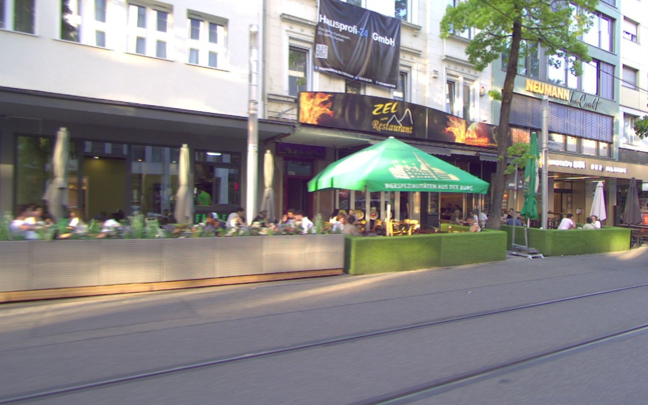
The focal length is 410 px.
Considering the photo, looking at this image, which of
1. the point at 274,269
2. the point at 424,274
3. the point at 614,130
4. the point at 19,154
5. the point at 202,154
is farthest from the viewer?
the point at 614,130

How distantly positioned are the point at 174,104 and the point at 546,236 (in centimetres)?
1245

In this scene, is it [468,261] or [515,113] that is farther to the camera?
[515,113]

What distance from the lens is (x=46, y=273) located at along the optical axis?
22.1 feet

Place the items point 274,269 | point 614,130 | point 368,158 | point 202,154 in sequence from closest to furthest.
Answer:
point 274,269 → point 368,158 → point 202,154 → point 614,130

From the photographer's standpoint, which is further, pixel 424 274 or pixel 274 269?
pixel 424 274

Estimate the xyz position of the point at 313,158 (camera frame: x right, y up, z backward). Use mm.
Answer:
(-352, 1586, -15087)

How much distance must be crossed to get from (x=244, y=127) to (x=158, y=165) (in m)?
7.99

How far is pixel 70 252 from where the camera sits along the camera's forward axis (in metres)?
6.86

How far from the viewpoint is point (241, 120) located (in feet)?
36.7

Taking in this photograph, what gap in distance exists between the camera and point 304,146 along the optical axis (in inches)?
575

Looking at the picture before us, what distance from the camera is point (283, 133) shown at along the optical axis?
40.4ft

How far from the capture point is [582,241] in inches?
550

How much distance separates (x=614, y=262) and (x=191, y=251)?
10.8m

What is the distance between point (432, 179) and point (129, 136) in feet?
28.6

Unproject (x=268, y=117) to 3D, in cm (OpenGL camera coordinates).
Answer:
(-154, 230, -1151)

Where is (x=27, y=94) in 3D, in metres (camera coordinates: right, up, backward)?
(-6.33, 2.21, -9.01)

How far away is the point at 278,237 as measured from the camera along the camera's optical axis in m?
8.49

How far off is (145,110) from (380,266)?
6765 millimetres

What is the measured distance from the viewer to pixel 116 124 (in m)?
11.9

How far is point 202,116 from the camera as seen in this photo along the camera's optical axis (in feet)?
35.2

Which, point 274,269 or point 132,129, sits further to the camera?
point 132,129

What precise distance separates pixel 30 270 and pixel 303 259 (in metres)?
4.74
